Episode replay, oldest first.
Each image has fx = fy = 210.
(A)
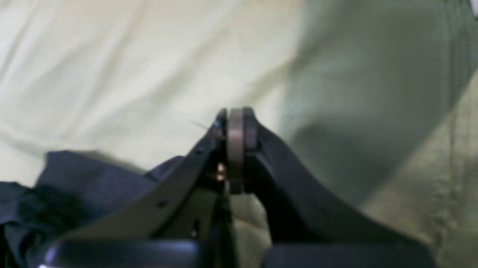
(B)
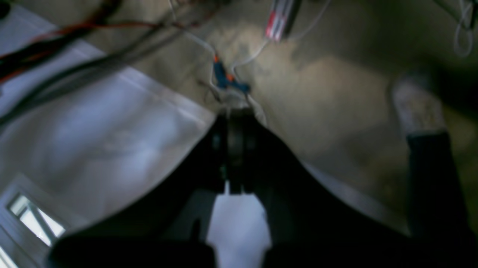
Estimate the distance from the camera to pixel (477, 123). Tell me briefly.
Estimated at 192 millimetres.
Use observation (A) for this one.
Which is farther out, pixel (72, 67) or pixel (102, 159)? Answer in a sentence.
Pixel (72, 67) is further.
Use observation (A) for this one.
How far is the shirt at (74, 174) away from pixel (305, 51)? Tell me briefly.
~249 millimetres
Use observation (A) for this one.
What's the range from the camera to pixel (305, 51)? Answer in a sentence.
It's about 194 millimetres away.
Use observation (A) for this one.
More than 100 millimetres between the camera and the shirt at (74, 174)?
yes
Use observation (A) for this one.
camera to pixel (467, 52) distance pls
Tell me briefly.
Depth: 169 millimetres.
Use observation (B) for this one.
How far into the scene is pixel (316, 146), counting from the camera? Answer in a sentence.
The depth is 251 millimetres.
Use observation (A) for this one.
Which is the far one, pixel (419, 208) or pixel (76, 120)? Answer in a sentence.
I think pixel (76, 120).
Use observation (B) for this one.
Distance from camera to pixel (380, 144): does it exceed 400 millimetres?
no
